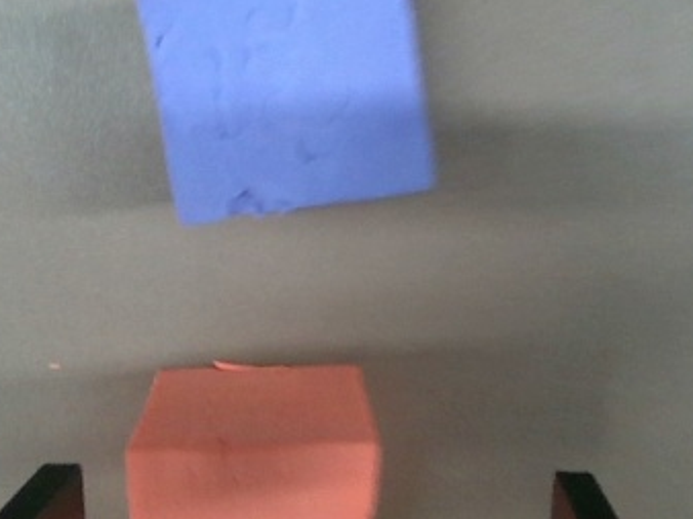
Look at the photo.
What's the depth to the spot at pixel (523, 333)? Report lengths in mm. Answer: About 261 mm.
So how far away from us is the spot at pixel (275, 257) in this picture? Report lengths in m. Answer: About 0.249 m.
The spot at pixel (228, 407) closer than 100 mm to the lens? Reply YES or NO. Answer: NO.
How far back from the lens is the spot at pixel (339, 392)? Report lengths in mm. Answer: About 235 mm.
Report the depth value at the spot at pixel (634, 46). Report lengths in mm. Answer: About 247 mm.
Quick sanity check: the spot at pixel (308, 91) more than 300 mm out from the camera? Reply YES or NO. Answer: NO.
